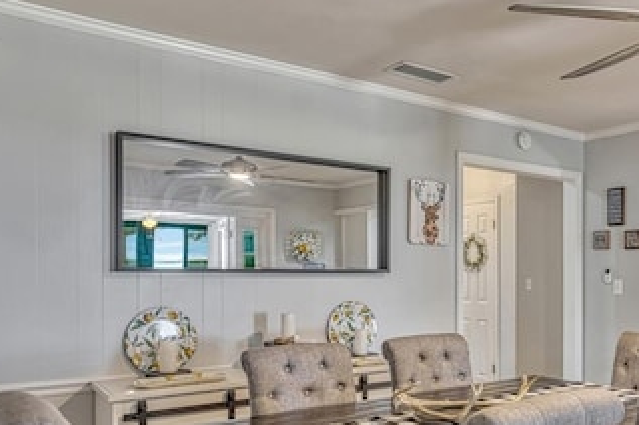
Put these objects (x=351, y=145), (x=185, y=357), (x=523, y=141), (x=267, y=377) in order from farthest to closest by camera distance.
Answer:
(x=523, y=141) → (x=351, y=145) → (x=185, y=357) → (x=267, y=377)

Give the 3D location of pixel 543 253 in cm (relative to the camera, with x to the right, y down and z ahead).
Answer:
(193, 34, 510)

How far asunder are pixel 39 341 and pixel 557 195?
3842 mm

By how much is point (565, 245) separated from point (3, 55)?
382 cm

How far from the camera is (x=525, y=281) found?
5.32m

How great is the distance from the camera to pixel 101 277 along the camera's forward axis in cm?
312

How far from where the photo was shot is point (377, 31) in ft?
10.2

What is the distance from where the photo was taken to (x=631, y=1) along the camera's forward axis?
2.61 meters

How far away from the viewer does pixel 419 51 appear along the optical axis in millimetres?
3341

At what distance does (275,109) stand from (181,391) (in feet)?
5.44

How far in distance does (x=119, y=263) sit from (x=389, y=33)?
169 centimetres

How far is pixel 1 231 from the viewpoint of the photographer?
297 centimetres

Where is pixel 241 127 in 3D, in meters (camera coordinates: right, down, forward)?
(-0.39, -0.44, 3.55)

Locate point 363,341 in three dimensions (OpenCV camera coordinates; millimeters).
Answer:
(260, 755, 3573)

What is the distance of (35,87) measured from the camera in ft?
10.2

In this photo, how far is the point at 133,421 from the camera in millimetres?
2617

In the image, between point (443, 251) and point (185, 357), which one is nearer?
point (185, 357)

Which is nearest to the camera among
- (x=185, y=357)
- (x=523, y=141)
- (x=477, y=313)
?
(x=185, y=357)

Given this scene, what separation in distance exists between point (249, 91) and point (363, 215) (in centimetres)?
95

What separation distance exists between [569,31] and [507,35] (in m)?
0.29

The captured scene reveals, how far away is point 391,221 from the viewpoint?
156 inches

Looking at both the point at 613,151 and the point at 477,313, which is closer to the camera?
the point at 613,151

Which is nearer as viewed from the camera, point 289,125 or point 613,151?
point 289,125
